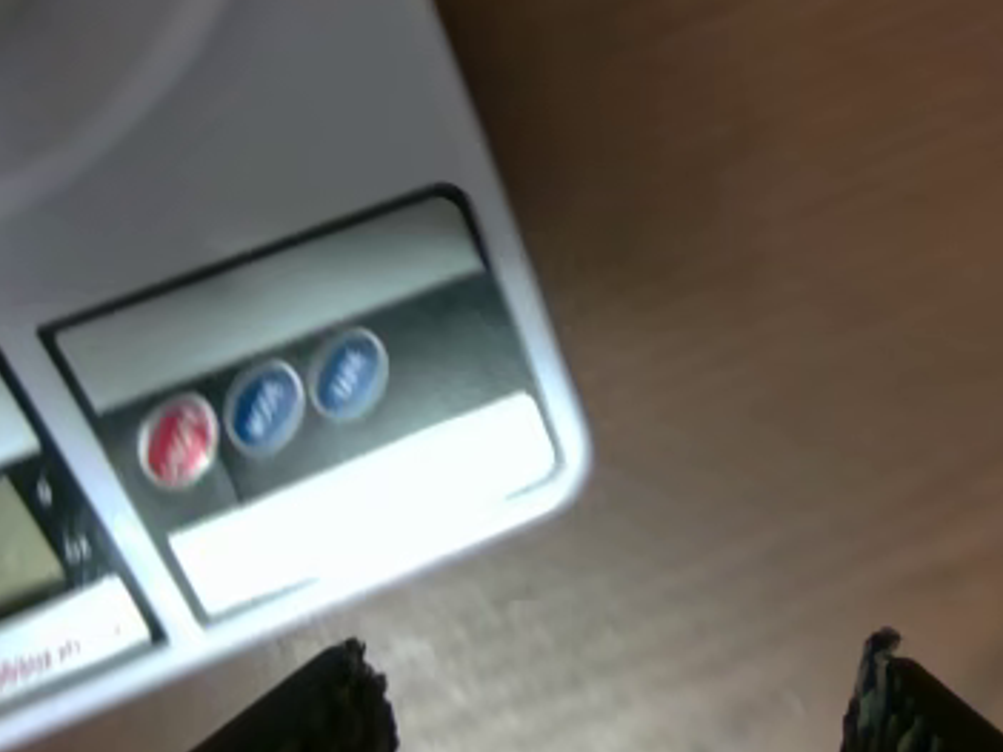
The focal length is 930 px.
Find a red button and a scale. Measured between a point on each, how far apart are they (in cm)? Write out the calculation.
Red button: at (175, 441), depth: about 14.8 cm
Scale: at (138, 387), depth: about 14.4 cm
Offset in the image plane: about 1.0 cm
Depth offset = 14.8 - 14.4 = 0.4 cm
Distance = sqrt(offset in the image plane^2 + depth offset^2) = sqrt(1.0^2 + 0.4^2) = 1.1 cm
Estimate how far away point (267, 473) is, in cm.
15.3
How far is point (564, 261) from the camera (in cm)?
17.9
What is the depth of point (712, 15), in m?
0.18
